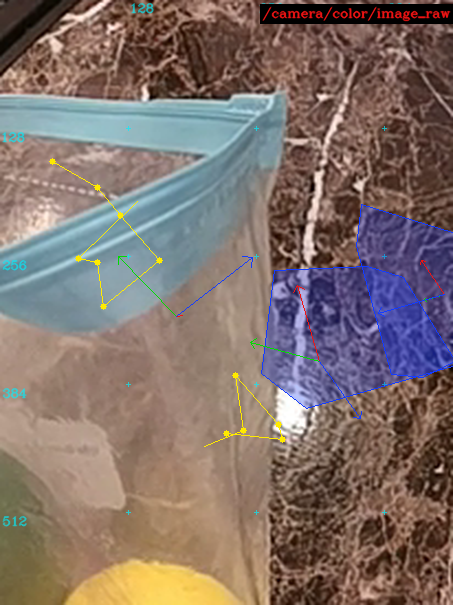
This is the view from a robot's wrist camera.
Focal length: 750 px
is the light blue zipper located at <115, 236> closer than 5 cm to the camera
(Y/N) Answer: N
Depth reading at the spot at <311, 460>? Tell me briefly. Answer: Depth: 34.4 cm.
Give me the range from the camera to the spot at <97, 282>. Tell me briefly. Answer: Maybe 9.8 cm.
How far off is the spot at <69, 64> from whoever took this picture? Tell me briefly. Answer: The depth is 43.4 cm.
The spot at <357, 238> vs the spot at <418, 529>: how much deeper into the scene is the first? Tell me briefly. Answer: I'd say 7.6 cm.
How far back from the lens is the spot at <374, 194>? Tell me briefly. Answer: Looks like 43.3 cm.
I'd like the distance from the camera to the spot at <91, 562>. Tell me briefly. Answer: Looks like 23.8 cm.
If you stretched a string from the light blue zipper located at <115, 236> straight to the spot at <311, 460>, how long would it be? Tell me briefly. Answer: About 26.7 cm, straight-line.
